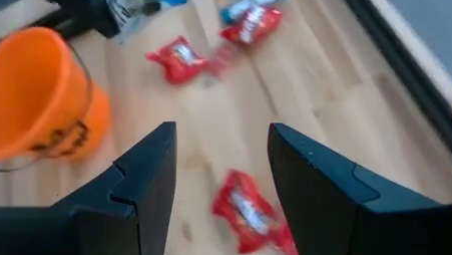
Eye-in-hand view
> If an object at the centre and the orange bucket @ (32, 103) were listed from left to right, would the orange bucket @ (32, 103) be listed after or before the centre object?
Before.
> Gust hitting the orange bucket @ (32, 103) on its outward-facing side: would it move left or right in the photo?
Right.
